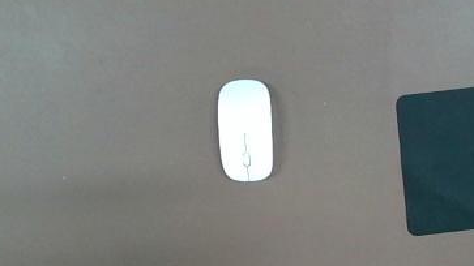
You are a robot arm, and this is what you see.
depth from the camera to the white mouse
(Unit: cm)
56.4
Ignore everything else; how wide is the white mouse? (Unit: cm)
5.8
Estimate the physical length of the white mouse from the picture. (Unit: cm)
11.2
